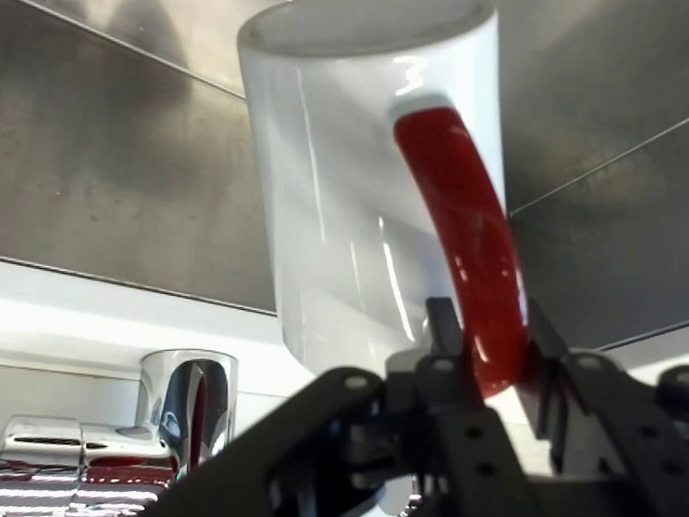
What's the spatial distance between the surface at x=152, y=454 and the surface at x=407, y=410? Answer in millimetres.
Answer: 228
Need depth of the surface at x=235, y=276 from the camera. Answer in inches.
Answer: 13.7
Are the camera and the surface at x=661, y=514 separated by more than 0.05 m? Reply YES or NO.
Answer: YES
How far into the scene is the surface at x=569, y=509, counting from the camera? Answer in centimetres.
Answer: 8.8
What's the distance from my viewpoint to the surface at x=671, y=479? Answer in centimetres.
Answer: 8.4
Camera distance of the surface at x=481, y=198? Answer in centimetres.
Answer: 14.3
